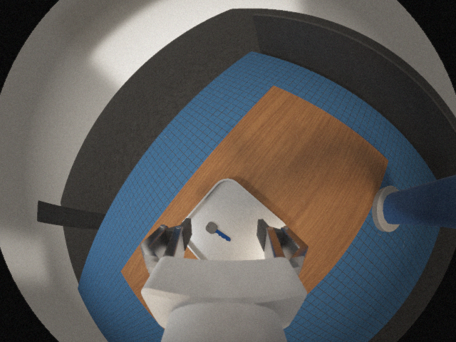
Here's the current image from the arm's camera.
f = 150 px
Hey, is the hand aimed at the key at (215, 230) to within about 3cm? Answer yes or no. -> No.
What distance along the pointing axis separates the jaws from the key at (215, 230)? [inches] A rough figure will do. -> 4in.
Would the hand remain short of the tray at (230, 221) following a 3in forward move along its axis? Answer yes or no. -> Yes.
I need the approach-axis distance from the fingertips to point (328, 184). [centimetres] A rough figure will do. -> 8cm.
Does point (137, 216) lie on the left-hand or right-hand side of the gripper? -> Left.
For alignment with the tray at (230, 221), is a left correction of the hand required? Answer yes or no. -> No.
